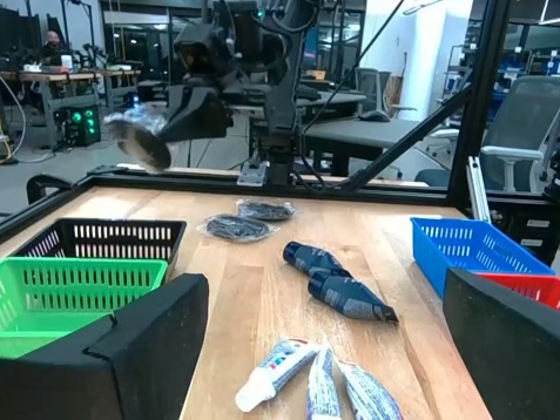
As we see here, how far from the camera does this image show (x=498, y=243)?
477 millimetres

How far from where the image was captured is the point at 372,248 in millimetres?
550

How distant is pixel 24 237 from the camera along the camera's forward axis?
51.3 cm

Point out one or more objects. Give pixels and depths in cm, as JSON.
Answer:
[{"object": "black tray", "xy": [112, 238], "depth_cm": 46.3}]

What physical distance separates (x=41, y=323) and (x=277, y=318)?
0.220 metres

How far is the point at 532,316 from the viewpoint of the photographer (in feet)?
0.239

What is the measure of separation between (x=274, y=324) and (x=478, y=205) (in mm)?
470

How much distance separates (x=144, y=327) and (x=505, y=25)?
2.475 feet

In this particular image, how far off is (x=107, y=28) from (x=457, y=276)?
463.9 centimetres

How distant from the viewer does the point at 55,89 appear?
3.565 meters

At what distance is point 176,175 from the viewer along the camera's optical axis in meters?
0.788

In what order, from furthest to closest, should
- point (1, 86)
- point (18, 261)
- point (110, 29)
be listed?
1. point (110, 29)
2. point (1, 86)
3. point (18, 261)

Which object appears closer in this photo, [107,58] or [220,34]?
[220,34]

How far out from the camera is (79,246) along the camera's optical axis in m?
0.463

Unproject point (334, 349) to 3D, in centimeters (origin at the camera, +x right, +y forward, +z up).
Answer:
(5.0, 34.5, -12.7)

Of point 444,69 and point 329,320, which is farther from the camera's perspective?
point 444,69

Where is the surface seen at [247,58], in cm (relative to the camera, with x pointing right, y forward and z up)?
(-4.1, 48.7, 19.4)

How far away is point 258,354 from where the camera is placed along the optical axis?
335 mm
